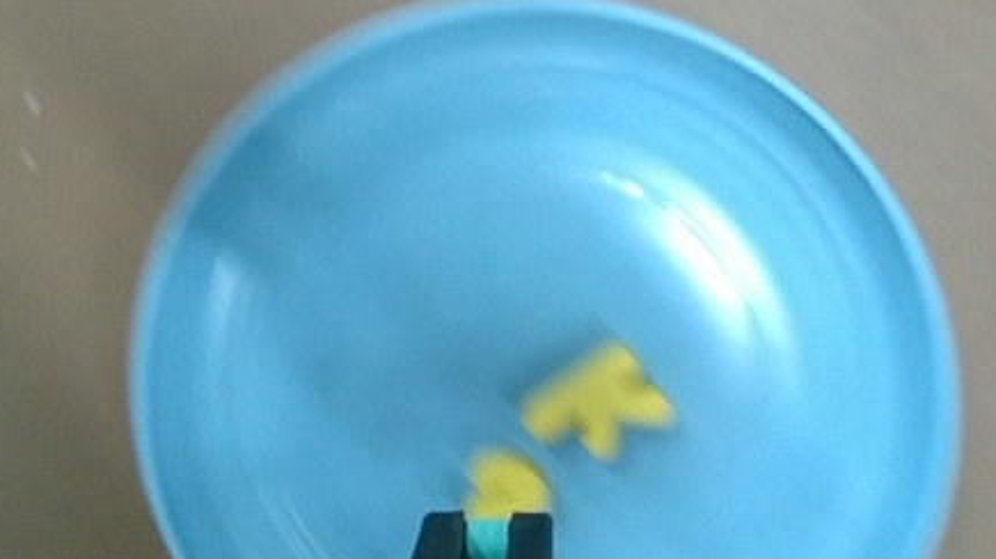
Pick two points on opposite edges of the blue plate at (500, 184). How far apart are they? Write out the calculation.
True size ≈ 19.4 cm
Edges: (139, 310), (953, 355)
Apparent size = √((953 − 139)² + (355 − 310)²) = 815 px
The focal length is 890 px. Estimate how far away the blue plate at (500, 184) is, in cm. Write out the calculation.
Distance from the camera = focal length × true size ÷ apparent size = 890 × 19.4 ÷ 815 = 21.2 cm
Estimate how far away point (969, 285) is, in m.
0.23
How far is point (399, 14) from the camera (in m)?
0.23
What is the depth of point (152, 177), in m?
0.24
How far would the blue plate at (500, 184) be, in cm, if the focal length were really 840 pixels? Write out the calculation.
Distance from the camera = focal length × true size ÷ apparent size = 840 × 19.4 ÷ 815 = 20.0 cm
